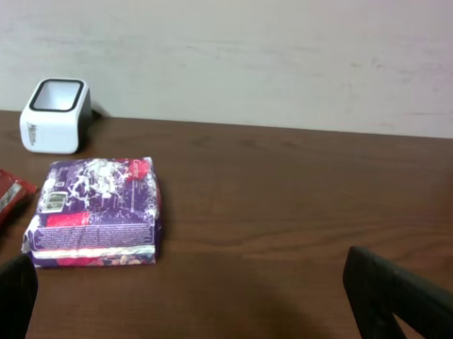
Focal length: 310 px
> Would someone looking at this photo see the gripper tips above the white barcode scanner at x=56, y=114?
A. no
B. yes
A
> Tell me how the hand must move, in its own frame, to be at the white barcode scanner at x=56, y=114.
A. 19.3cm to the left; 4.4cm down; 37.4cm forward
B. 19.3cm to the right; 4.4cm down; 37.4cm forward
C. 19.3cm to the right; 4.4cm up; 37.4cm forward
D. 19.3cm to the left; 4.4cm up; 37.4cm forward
A
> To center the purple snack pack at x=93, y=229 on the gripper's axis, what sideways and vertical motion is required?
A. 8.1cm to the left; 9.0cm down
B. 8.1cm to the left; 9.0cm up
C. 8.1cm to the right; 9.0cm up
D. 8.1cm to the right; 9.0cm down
A
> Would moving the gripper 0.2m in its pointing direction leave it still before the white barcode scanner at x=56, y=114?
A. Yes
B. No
A
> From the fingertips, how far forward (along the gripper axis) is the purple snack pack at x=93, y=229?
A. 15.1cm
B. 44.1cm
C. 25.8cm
A
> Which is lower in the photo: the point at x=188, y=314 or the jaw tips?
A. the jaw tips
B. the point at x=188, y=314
B
